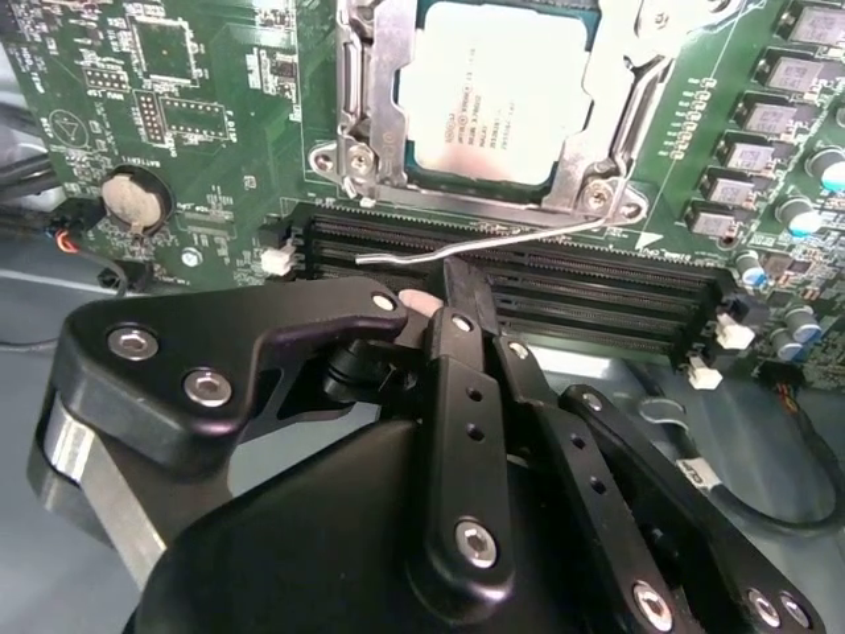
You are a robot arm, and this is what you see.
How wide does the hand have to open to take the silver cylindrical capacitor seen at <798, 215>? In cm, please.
1.1

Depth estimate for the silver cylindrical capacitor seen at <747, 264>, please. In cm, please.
16.0

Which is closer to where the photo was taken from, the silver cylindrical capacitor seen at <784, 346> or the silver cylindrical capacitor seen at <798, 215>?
silver cylindrical capacitor seen at <798, 215>

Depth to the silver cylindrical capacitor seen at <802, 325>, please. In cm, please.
16.9

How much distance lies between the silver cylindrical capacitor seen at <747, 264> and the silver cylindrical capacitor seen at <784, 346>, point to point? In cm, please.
3.8

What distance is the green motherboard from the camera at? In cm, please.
13.9

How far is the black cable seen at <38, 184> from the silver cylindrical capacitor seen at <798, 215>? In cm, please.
25.8

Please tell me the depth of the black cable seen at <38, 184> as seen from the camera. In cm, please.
19.7

